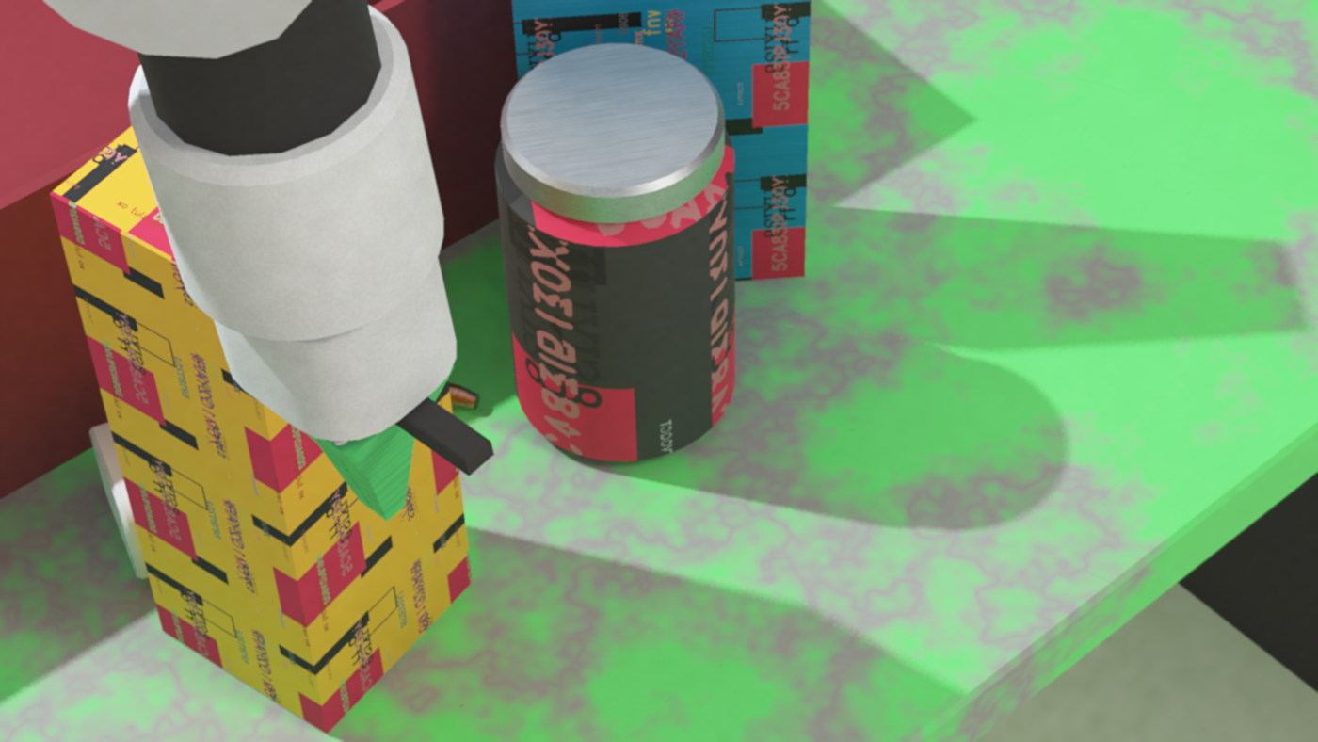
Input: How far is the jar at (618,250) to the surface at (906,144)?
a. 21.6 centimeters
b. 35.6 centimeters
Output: a
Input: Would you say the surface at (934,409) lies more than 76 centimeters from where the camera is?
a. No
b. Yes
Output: b
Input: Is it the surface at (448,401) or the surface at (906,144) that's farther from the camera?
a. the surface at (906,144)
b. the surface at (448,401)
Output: a
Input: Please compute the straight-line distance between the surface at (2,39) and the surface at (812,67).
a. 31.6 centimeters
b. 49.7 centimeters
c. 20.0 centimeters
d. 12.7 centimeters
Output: a
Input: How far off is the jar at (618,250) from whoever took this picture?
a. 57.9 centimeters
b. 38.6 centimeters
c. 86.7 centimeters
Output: c
